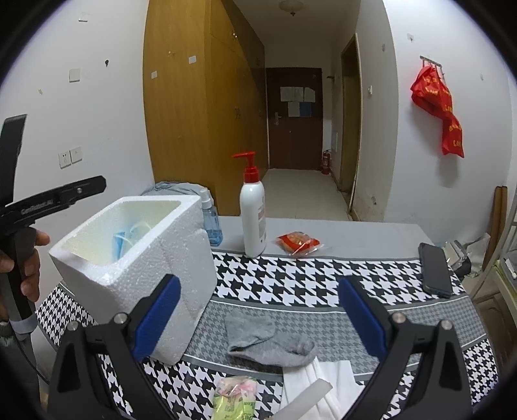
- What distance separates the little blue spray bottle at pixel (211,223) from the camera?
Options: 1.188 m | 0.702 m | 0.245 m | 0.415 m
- 0.415 m
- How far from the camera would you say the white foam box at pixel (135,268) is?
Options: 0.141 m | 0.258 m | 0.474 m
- 0.141 m
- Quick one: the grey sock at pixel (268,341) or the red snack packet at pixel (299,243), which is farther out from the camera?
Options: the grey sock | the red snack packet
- the red snack packet
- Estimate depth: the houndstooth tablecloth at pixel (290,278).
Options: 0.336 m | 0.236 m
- 0.336 m
